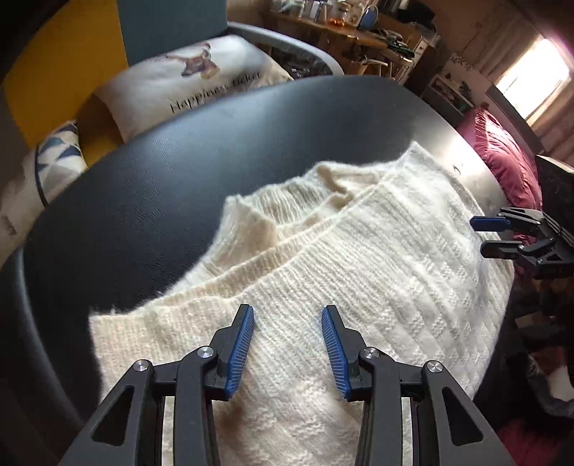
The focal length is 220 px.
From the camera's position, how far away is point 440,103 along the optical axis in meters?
1.503

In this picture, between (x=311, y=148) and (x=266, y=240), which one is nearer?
(x=266, y=240)

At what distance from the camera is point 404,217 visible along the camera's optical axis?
0.184 metres

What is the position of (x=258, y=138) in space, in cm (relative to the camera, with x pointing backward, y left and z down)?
(-23.8, 3.4, -13.6)

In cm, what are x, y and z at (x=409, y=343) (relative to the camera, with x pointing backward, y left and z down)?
(-13.5, -9.0, 6.8)

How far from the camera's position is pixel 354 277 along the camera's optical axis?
0.152 metres

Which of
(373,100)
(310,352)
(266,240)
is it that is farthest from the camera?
(373,100)

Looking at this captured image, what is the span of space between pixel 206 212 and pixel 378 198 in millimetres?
160

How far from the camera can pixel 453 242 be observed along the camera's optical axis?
180 millimetres

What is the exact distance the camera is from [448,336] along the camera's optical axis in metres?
0.140

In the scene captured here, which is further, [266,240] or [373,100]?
[373,100]

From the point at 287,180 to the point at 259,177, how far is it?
0.094 feet

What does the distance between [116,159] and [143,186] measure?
76mm

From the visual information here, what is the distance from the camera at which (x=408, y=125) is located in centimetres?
33.6

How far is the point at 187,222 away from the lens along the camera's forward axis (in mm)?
184

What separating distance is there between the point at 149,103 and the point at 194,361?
561 millimetres

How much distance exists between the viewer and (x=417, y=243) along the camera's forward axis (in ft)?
0.573

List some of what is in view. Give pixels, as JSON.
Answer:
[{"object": "dark red quilted cushion", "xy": [502, 158]}]
